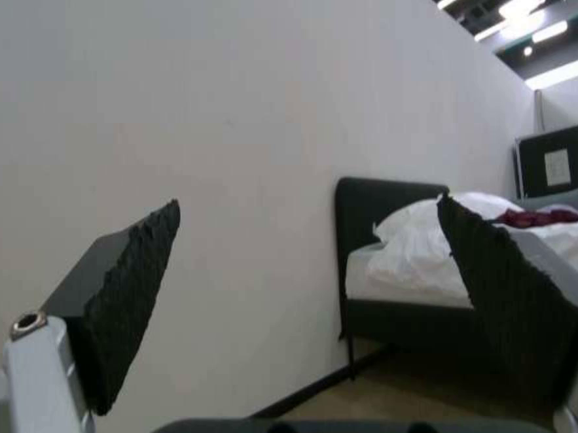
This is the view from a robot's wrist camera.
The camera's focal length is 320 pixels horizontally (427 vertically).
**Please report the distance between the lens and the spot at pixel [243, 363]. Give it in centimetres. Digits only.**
133.6

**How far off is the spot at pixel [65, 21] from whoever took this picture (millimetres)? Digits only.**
969

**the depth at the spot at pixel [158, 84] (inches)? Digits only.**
45.5

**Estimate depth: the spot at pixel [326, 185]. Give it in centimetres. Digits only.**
173.0

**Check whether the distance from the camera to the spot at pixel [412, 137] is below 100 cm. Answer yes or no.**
No

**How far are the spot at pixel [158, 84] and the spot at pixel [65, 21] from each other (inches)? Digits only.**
11.6

